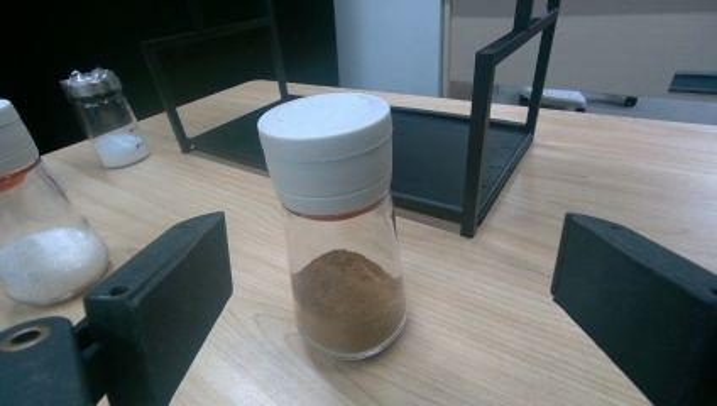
The shaker located at (93, 88), as compared with the white cap located at (325, 131), is found further to the left in the image.
toward the shaker located at (93, 88), the camera-relative depth direction for the white cap located at (325, 131): farther
